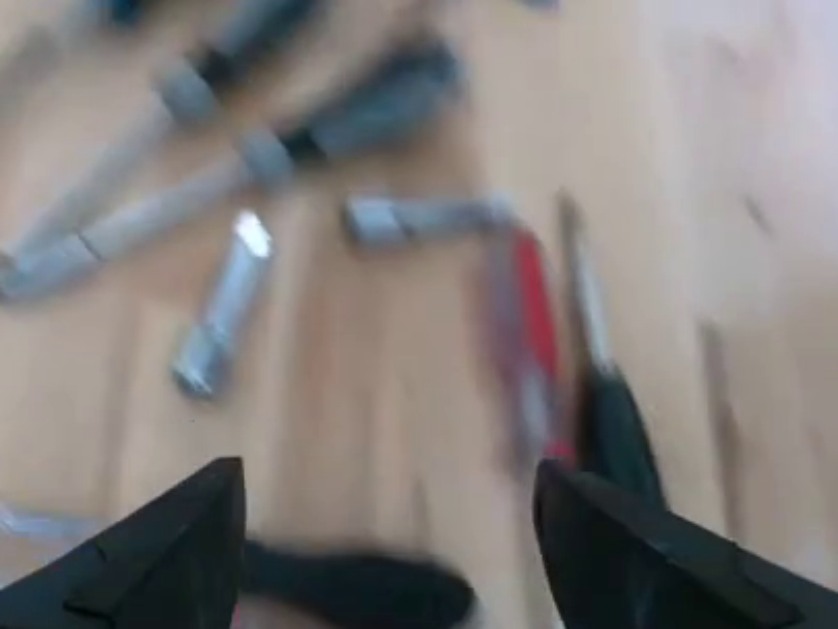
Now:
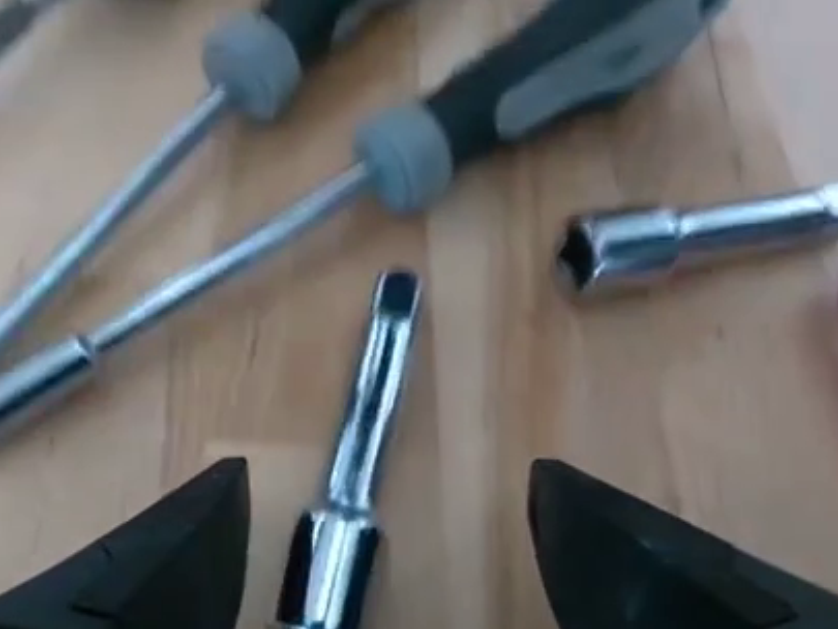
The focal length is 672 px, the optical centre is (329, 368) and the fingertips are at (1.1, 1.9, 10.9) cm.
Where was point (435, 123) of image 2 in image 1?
[282, 146]
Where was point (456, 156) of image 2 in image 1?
[295, 161]
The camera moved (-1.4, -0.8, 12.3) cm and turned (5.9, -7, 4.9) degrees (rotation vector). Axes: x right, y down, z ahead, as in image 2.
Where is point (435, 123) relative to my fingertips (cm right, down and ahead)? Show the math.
In image 1: (282, 146)
Lens distortion: small
With the camera's turn undone = (282, 146) rotated by (-5.9, 7, -4.9) degrees = (349, 222)
Shift in y = 222 - 123 = 99 px
Pixels from centre = 222 - 368 = -146 px
Depth = (focal length * move down - pixels from centre * move ahead) / shift = (672 * (-0.8) - (-146) * 12.3) / 99 = (-537.6 - (-1795.8)) / 99 = 1258.2 / 99 = 12.7 cm
Right of the camera = (x - centre x) * depth / focal length = (435 - 329) * 12.7 / 672 = 2.0 cm
Down from the camera = (y - centre y) * depth / focal length = (123 - 368) * 12.7 / 672 = -4.6 cm
Offset = (right, down, depth) - fingertips = (2.0, -4.6, 12.7) - (1.1, 1.9, 10.9) = (0.9, -6.5, 1.8) cm
Would closing now pinch that exact spot? no
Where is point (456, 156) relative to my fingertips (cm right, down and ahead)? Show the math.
In image 1: (295, 161)
Lens distortion: small
With the camera's turn undone = (295, 161) rotated by (-5.9, 7, -4.9) degrees = (363, 235)
Shift in x = 363 - 456 = -93 px
Pixels from centre = 363 - 329 = 34 px
Depth = (focal length * move right - pixels from centre * move ahead) / shift = (672 * (-1.4) - 34 * 12.3) / (-93) = (-940.8 - 418.2) / (-93) = -1359 / (-93) = 14.6 cm
Right of the camera = (x - centre x) * depth / focal length = (456 - 329) * 14.6 / 672 = 2.8 cm
Down from the camera = (y - centre y) * depth / focal length = (156 - 368) * 14.6 / 672 = -4.6 cm
Offset = (right, down, depth) - fingertips = (2.8, -4.6, 14.6) - (1.1, 1.9, 10.9) = (1.7, -6.5, 3.7) cm
Would closing now pinch that exact spot? no
